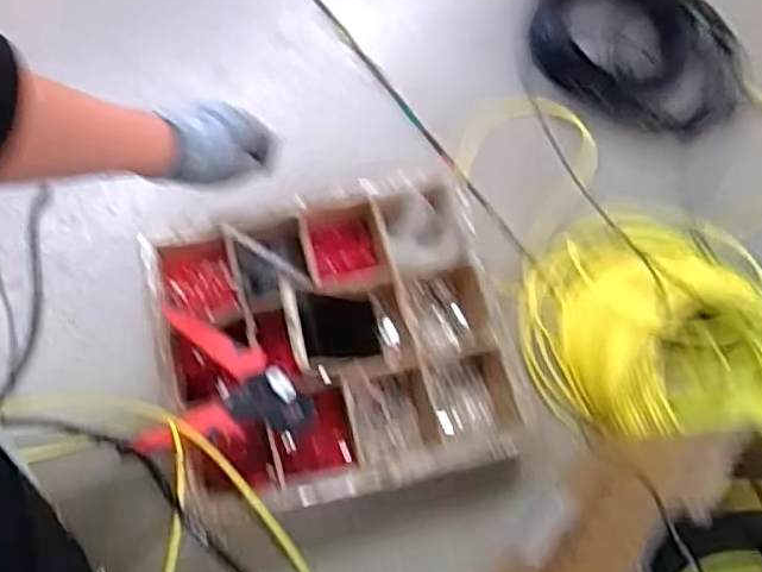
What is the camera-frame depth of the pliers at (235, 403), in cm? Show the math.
Edge pixels: (145, 430), (298, 430)
Physical size parallel to the image plane ≈ 13.9 cm
Size in pixels = 298 - 145 = 153 px
Focal length ≈ 680 px
Depth = focal length · physical size / size in pixels = 680 · 13.9 / 153 = 61.8 cm
